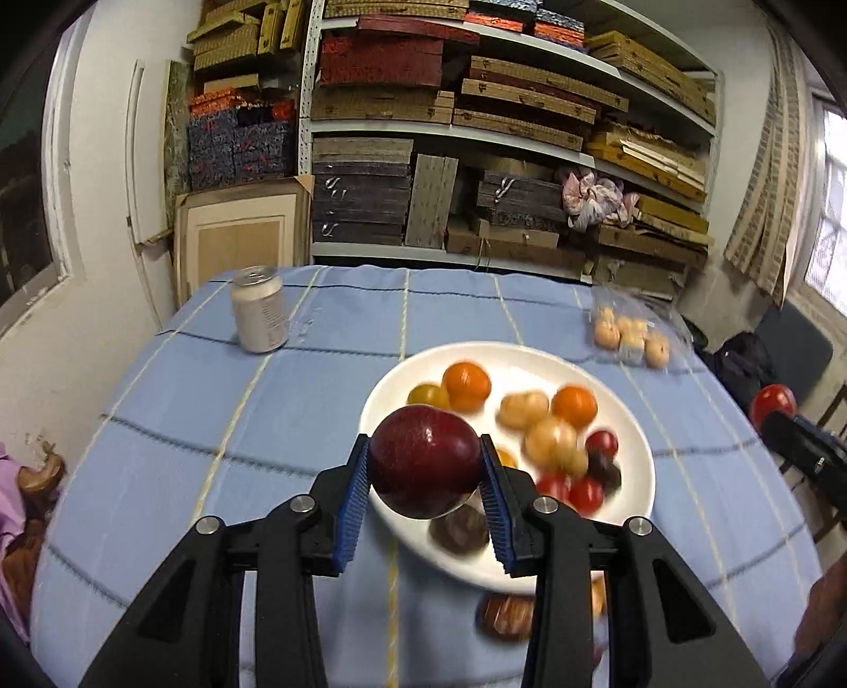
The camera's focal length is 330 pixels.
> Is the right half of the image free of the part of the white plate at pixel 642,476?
no
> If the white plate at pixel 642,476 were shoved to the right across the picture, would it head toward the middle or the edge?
the edge
